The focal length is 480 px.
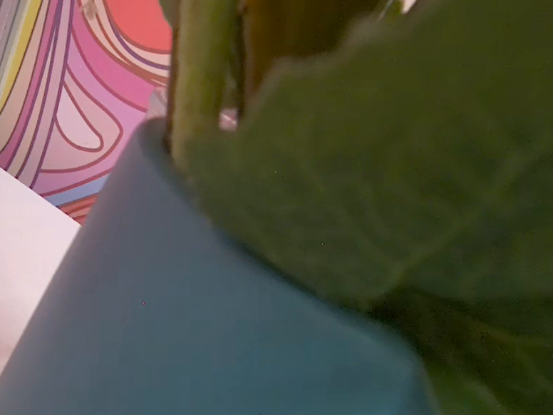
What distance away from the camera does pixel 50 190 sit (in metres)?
0.56

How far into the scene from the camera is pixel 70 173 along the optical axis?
556mm

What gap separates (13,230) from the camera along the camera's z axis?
1.335 feet

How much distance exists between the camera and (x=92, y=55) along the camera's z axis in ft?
1.72

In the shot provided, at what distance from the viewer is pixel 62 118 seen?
543 mm
